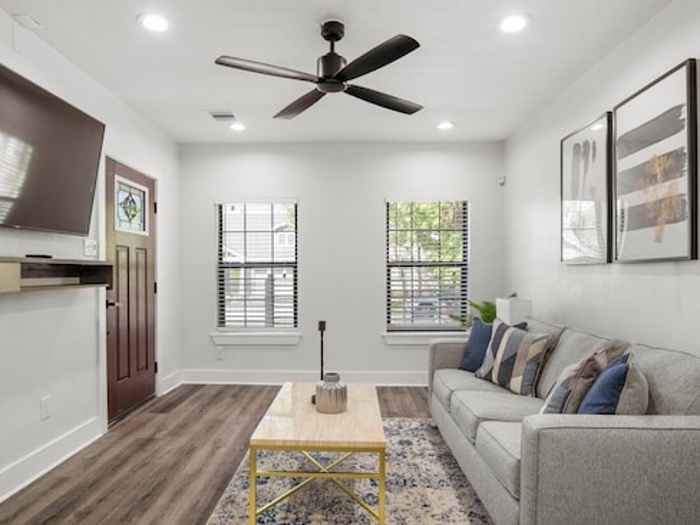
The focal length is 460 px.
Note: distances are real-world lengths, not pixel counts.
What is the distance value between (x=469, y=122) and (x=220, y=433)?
3498 mm

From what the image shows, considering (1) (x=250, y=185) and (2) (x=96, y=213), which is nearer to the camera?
(2) (x=96, y=213)

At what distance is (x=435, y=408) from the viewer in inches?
137

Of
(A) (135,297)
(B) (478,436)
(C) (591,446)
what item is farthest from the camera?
(A) (135,297)

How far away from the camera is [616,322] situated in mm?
2894

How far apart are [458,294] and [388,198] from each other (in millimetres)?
1309

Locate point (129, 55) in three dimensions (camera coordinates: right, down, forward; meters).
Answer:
(-1.42, -1.34, 2.93)

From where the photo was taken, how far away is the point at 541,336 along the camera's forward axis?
3063 mm

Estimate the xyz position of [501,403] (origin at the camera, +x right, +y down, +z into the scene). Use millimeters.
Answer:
(863, 807, 2669)

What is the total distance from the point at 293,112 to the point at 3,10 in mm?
1647

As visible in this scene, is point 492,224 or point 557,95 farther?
point 492,224

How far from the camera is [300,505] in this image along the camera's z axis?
2420mm

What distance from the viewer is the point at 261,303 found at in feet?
16.7

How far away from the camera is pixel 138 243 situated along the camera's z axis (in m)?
4.09

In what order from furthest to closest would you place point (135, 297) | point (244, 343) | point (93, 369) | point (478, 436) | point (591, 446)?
point (244, 343)
point (135, 297)
point (93, 369)
point (478, 436)
point (591, 446)

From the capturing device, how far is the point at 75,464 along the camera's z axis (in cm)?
293

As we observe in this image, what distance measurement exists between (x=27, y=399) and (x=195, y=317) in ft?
7.89

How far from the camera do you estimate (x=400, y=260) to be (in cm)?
509

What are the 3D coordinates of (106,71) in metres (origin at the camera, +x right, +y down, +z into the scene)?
(-1.70, -1.34, 3.17)

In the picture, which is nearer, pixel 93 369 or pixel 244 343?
pixel 93 369

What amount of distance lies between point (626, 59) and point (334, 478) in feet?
9.64

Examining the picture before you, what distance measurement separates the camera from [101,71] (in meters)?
3.17

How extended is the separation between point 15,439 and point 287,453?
159 centimetres
